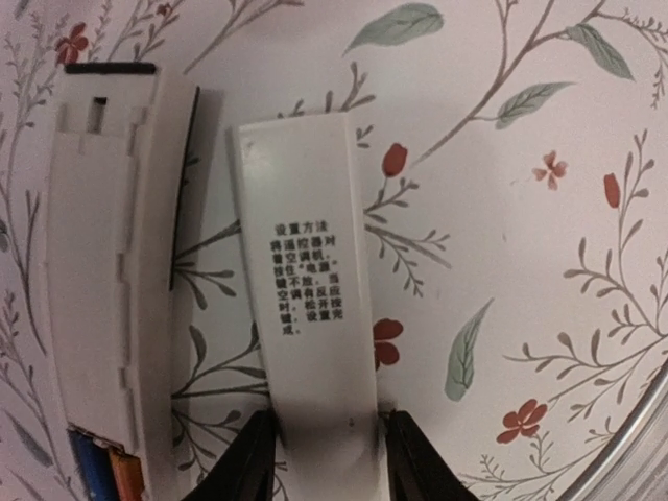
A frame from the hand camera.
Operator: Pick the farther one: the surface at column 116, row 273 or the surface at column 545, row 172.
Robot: The surface at column 545, row 172
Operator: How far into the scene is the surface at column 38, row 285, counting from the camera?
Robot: 8.7 cm
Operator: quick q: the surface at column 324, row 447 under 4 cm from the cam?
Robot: No
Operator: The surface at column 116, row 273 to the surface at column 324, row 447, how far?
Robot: 7.2 cm
